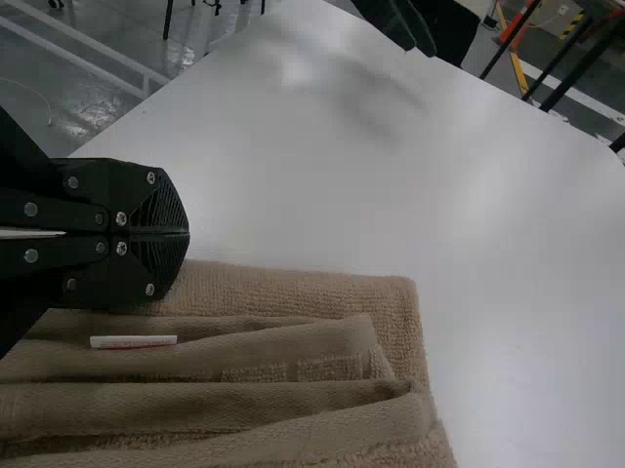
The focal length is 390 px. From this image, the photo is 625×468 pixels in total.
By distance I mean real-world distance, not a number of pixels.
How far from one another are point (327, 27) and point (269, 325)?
46.9 cm

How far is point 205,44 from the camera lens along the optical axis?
1204 millimetres

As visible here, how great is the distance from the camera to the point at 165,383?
0.161 m

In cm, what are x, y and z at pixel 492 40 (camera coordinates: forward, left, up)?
(477.0, -219.7, 240.4)

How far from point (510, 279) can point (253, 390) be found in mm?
236

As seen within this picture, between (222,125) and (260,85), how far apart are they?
0.086 meters

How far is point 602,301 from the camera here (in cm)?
33.4

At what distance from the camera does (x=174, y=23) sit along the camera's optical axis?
2064 mm

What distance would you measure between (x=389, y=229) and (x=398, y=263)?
32 millimetres

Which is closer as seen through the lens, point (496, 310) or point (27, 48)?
point (496, 310)

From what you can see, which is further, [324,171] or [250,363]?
[324,171]

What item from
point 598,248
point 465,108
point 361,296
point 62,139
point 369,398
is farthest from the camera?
point 62,139

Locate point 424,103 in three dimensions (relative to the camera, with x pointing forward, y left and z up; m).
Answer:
(0.478, -0.134, 0.160)

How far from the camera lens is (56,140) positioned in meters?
1.327

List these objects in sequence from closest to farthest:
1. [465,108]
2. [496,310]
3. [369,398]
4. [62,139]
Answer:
[369,398]
[496,310]
[465,108]
[62,139]

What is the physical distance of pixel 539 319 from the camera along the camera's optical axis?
11.42 inches

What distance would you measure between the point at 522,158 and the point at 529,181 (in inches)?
1.94

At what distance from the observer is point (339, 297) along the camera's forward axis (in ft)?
0.699

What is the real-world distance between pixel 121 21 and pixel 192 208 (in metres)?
2.161

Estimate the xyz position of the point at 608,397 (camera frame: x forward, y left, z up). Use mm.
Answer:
(261, -199, -114)

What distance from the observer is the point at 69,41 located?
1.617m

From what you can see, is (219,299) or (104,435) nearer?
(104,435)

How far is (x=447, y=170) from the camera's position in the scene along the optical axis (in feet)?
1.285
